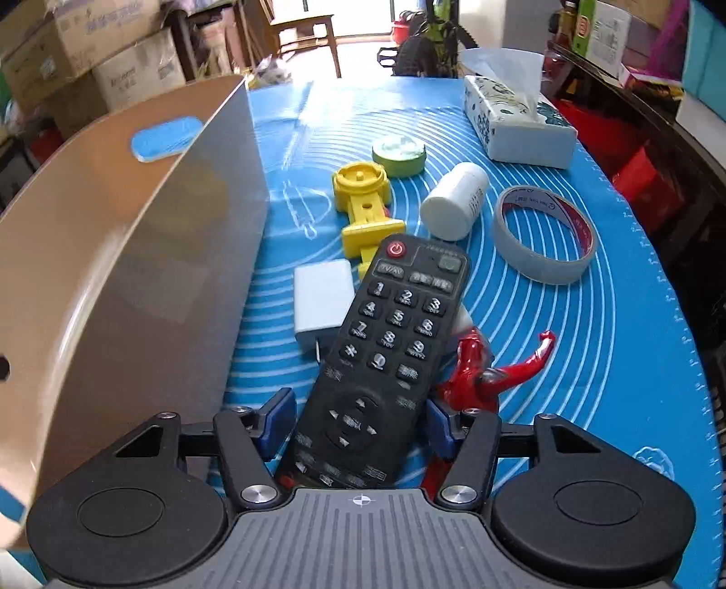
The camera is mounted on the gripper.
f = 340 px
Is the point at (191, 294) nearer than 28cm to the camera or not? Yes
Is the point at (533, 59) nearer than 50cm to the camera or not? Yes
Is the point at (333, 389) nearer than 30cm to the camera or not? Yes
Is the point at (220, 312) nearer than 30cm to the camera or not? Yes
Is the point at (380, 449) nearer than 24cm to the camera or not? Yes
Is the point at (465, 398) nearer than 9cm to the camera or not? No
